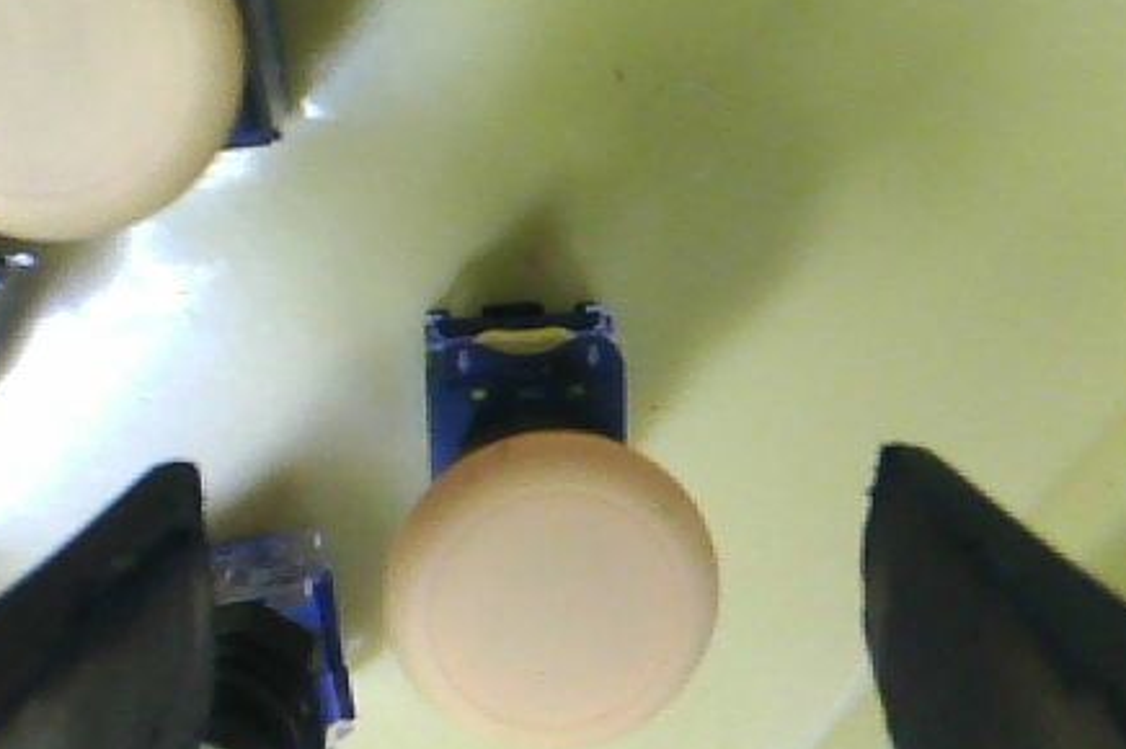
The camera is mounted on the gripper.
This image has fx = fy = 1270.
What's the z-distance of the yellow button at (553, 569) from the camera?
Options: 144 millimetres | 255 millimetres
144 millimetres
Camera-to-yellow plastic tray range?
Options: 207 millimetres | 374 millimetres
207 millimetres
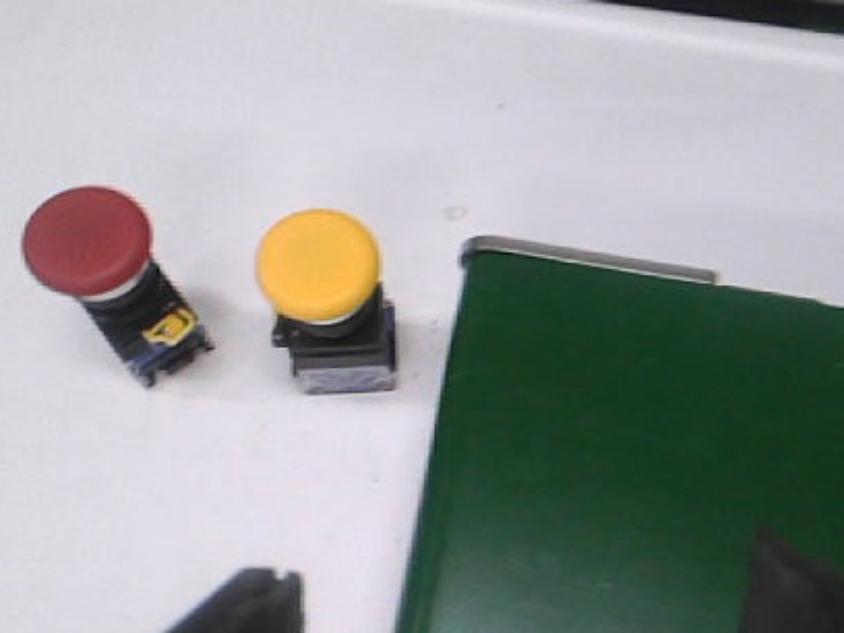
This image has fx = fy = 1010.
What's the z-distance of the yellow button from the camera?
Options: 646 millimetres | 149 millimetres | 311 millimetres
311 millimetres
